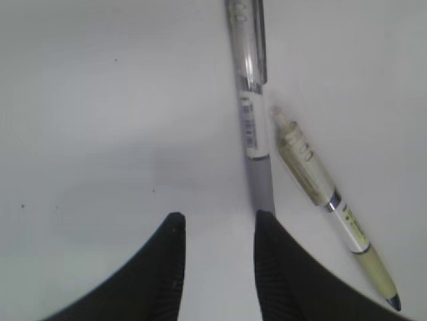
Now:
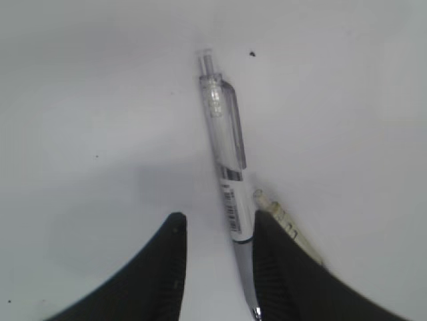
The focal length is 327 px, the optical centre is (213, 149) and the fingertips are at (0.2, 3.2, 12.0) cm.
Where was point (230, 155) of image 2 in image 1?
[252, 65]
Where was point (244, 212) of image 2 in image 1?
[262, 127]
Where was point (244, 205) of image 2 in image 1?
[262, 120]
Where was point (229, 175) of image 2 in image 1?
[249, 86]
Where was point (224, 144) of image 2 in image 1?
[246, 52]
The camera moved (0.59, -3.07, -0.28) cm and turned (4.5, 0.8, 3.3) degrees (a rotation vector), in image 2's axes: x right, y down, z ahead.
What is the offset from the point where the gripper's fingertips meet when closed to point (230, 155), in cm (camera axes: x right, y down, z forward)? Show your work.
Same point in image 1: (252, 65)
Lens distortion: small
With the camera's turn undone = (252, 65) rotated by (-4.5, -0.8, -3.3) degrees = (243, 90)
Shift in y = 90 - 155 = -65 px
Pixels from centre = 90 - 149 = -59 px
Depth = (focal length * move down - pixels from centre * move ahead) / shift = (327 * (-3.07) - (-59) * (-0.28)) / (-65) = (-1003.89 - 16.52) / (-65) = -1020.41 / (-65) = 15.7 cm
Right of the camera = (x - centre x) * depth / focal length = (230 - 213) * 15.7 / 327 = 0.8 cm
Down from the camera = (y - centre y) * depth / focal length = (155 - 149) * 15.7 / 327 = 0.3 cm
From the fingertips = (right, down, depth) - fingertips = (0.8, 0.3, 15.7) - (0.2, 3.2, 12.0) = (0.6, -2.9, 3.7) cm
Would closing now pinch that exact spot? no
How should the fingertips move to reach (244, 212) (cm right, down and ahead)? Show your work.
Same point in image 1: (262, 127)
Lens distortion: small
With the camera's turn undone = (262, 127) rotated by (-4.5, -0.8, -3.3) degrees = (257, 150)
Shift in y = 150 - 212 = -62 px
Pixels from centre = 150 - 149 = 1 px
Depth = (focal length * move down - pixels from centre * move ahead) / shift = (327 * (-3.07) - 1 * (-0.28)) / (-62) = (-1003.89 - (-0.28)) / (-62) = -1003.61 / (-62) = 16.2 cm
Right of the camera = (x - centre x) * depth / focal length = (244 - 213) * 16.2 / 327 = 1.5 cm
Down from the camera = (y - centre y) * depth / focal length = (212 - 149) * 16.2 / 327 = 3.1 cm
From the fingertips = (right, down, depth) - fingertips = (1.5, 3.1, 16.2) - (0.2, 3.2, 12.0) = (1.3, -0.1, 4.2) cm
Would closing now pinch that exact spot? no
